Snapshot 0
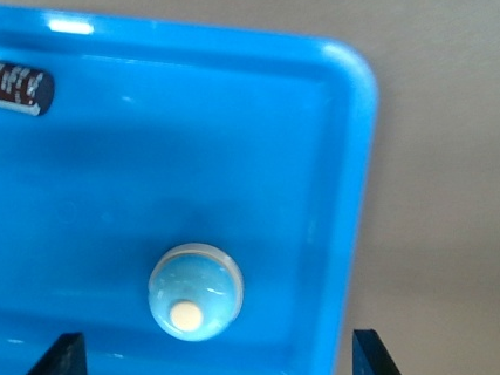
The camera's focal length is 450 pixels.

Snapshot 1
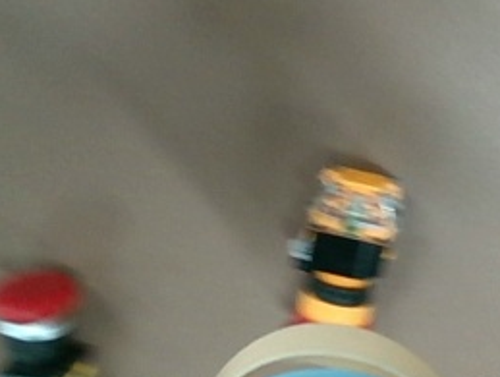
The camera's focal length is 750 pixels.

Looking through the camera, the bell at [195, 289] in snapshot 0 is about 0.288 m away.
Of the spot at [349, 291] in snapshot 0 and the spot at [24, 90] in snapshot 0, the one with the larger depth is the spot at [349, 291] in snapshot 0.
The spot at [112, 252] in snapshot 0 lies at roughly 0.326 m from the camera.
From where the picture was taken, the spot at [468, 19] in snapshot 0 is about 0.276 m away.
